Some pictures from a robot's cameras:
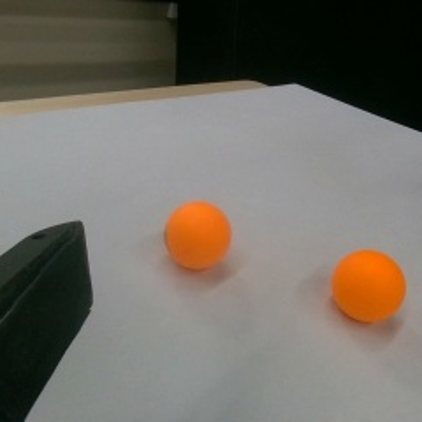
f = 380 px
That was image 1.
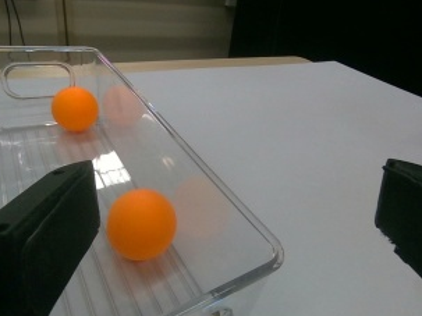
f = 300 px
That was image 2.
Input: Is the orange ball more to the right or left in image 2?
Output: Left
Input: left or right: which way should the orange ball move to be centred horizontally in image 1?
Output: Left
